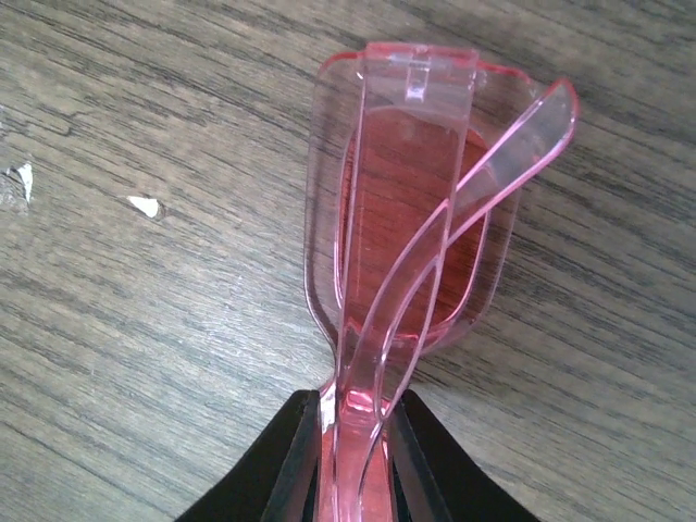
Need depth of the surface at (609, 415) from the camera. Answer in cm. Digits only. 9.9
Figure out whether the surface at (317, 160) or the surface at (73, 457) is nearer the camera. surface at (317, 160)
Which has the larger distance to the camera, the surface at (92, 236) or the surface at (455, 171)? surface at (92, 236)
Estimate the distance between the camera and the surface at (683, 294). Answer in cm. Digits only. 9.0
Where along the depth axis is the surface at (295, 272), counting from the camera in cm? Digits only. 10.6
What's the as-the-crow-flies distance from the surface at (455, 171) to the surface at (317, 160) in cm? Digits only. 3.1
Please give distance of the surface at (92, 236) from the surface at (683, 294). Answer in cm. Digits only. 14.5
